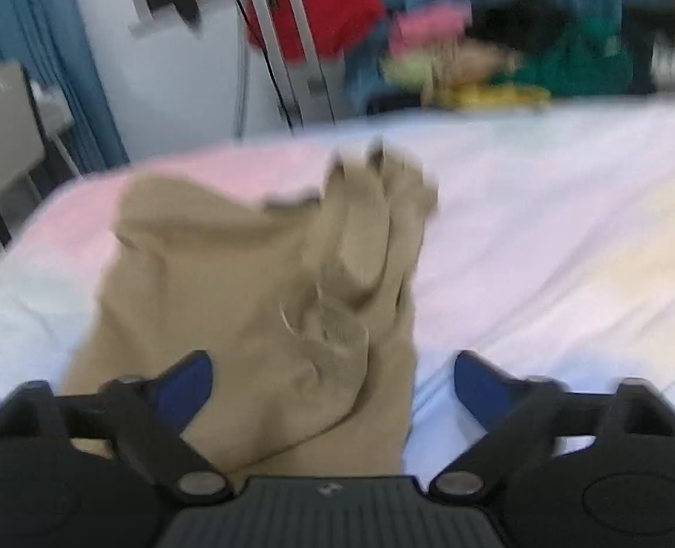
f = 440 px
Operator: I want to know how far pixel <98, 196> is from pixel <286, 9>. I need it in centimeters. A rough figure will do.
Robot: 78
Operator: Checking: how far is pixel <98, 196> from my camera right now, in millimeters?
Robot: 465
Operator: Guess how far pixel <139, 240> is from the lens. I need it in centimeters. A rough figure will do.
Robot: 31
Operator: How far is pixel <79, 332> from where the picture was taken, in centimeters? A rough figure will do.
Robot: 30
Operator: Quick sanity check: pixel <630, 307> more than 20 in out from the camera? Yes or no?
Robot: No.
